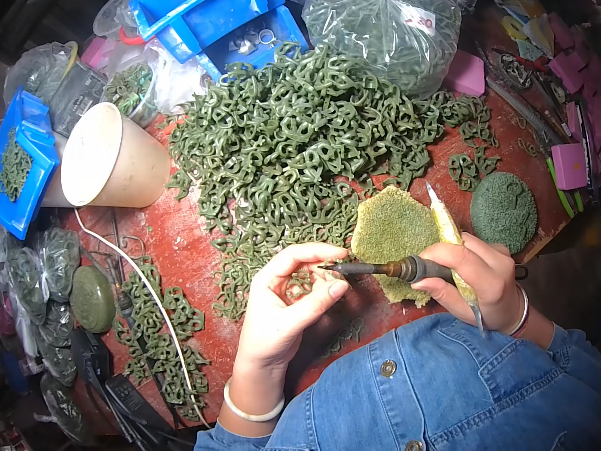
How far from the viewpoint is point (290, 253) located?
22.7 centimetres

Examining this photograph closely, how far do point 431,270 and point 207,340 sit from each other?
27.9cm

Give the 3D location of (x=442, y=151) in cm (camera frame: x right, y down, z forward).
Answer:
(17.6, -9.5, 28.7)

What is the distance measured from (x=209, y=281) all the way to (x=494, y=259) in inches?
12.22

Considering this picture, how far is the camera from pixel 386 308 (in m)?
0.285

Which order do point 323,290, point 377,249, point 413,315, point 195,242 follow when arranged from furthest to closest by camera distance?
point 195,242
point 413,315
point 377,249
point 323,290

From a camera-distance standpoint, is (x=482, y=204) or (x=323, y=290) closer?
(x=323, y=290)

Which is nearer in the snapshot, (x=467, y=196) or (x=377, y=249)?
(x=377, y=249)

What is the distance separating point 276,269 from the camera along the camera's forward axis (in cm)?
22.8

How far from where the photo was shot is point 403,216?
0.249m

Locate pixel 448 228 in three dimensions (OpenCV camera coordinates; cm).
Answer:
(12.7, 0.3, 20.1)

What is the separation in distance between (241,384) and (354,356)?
121 millimetres

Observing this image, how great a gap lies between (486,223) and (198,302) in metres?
0.369

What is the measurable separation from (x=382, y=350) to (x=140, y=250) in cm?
33.0

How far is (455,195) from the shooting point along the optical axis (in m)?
0.282

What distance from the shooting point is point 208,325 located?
307 mm

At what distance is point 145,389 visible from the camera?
314mm

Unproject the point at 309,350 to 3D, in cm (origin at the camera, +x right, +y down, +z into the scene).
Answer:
(0.8, 14.9, 29.2)

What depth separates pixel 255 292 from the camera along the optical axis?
23.0 cm

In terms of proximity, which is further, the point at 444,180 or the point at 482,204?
the point at 444,180

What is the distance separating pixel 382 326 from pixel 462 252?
14.6 centimetres

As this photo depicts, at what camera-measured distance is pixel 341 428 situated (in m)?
0.169

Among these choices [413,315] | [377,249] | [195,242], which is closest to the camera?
[377,249]
